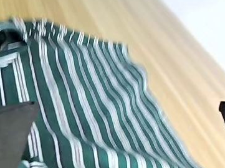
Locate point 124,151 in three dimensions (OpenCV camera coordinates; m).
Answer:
(0.014, 0.078, 0.215)

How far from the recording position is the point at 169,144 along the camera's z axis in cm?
27.0

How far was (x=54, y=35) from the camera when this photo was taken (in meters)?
0.29

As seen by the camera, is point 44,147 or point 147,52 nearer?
point 44,147

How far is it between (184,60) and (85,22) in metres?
0.30

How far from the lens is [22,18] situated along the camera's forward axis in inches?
11.01

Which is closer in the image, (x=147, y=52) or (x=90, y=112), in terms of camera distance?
(x=90, y=112)

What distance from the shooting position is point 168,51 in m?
0.51

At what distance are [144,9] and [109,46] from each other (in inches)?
12.18

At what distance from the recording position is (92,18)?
0.40 metres

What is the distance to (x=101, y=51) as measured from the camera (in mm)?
340

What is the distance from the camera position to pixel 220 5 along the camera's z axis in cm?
61.2

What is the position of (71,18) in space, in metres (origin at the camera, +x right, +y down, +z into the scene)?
(-0.077, -0.122, 0.362)

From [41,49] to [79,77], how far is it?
0.06m

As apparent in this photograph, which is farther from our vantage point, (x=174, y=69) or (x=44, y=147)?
(x=174, y=69)

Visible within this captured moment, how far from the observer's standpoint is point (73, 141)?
189mm

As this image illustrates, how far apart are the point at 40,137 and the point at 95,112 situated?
7.8 cm
